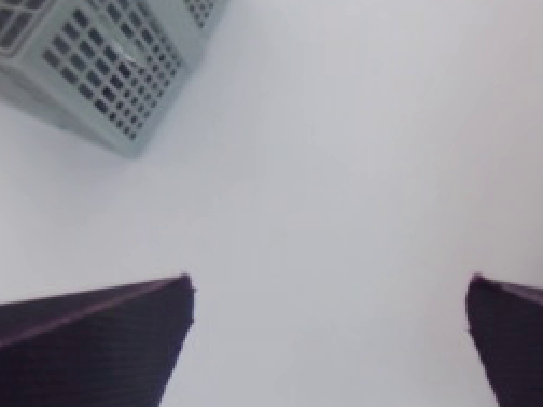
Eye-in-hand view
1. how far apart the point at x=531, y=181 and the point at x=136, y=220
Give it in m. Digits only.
0.212
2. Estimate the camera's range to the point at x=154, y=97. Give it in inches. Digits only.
10.3
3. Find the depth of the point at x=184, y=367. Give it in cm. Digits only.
23.9
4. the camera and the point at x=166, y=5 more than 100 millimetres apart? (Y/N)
Y
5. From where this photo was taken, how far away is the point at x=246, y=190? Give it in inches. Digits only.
10.1
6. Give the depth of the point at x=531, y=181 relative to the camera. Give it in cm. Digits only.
22.4
